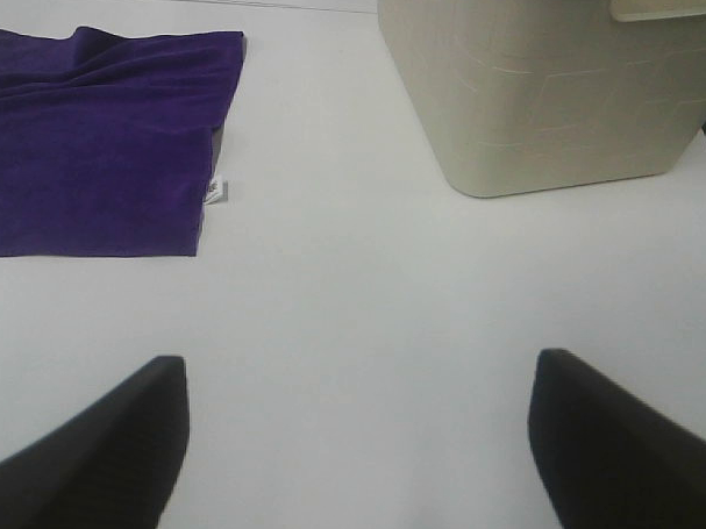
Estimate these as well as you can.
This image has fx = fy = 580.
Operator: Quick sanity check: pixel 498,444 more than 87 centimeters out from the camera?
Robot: no
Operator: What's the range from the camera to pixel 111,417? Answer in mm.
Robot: About 91 millimeters.
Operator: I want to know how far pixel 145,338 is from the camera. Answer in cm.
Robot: It's about 40.6 centimeters away.
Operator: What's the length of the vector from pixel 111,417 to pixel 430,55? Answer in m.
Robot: I get 0.444 meters.
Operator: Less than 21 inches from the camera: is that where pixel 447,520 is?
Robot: yes
